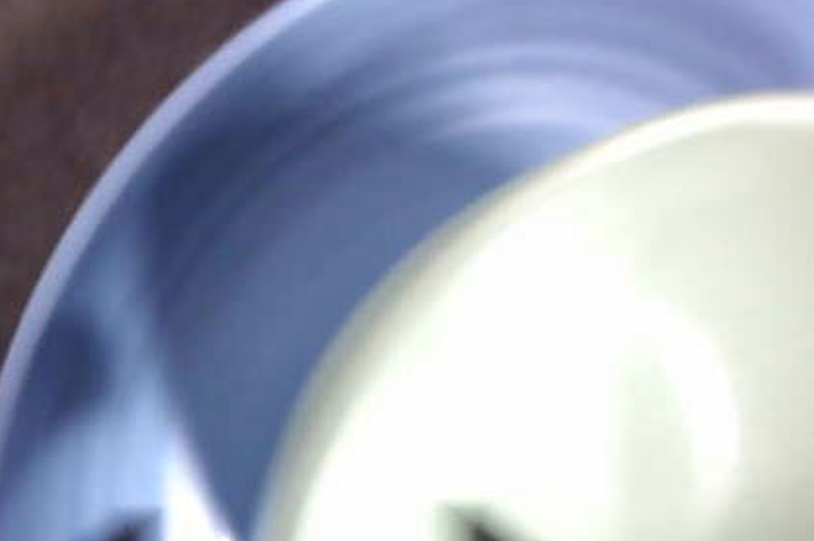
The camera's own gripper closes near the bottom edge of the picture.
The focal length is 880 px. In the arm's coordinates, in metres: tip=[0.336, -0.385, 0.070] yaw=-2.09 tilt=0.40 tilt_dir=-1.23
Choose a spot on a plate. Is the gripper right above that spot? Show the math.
Plate: pixel (176, 240)
Where the gripper would land: (260, 473)
Gap right in the picture ≈ -0.015 m
Gap up in the picture ≈ 0.041 m
Picture right, in the arm's axes = (cos(yaw), sin(yaw)) = (cos(-2.09), sin(-2.09)) = (-0.496, -0.868)
Picture up, in the arm's axes = (-sin(yaw), cos(yaw)) = (0.868, -0.496)
Move = gap right · picture right + gap up · picture up = -0.015 · (-0.496, -0.868) + 0.041 · (0.868, -0.496) = (0.043, -0.007) m
Goal = tip + move = (0.336, -0.385) + (0.043, -0.007) = (0.379, -0.392) m
Distance to move = √(0.043² + (-0.007)²) = 0.044 m
Lined up (within 0.02 m)? 0.044 ≥ 0.02, so no
